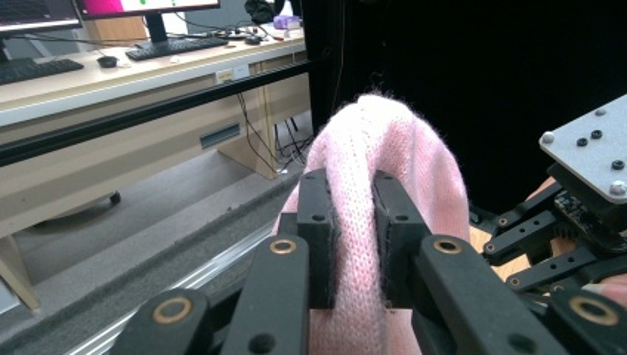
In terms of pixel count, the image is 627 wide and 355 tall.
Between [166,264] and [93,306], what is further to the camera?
[166,264]

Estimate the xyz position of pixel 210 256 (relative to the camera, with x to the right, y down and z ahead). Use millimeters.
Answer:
(-441, 336, 1366)

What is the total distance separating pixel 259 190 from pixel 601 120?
1.67 metres

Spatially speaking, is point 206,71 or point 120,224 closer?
point 206,71

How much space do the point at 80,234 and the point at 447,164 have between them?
1806 mm

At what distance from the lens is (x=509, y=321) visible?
0.05 meters

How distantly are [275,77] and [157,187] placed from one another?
1048 millimetres

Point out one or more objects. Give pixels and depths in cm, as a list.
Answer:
- pink knit (354, 244): 8.3 cm

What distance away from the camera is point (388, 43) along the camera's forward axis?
1.31 meters

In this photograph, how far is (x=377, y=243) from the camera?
8.5 cm

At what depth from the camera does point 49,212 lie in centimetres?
111.3

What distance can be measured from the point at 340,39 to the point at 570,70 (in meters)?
0.77

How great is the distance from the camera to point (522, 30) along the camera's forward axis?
981mm

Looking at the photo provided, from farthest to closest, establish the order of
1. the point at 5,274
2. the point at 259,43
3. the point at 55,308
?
the point at 259,43, the point at 55,308, the point at 5,274

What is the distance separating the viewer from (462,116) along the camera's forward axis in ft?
4.04

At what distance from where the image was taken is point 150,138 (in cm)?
127.6

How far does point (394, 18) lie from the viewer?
1.24 meters

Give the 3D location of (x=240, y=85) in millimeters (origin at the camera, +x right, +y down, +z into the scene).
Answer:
(-255, -320, 1105)
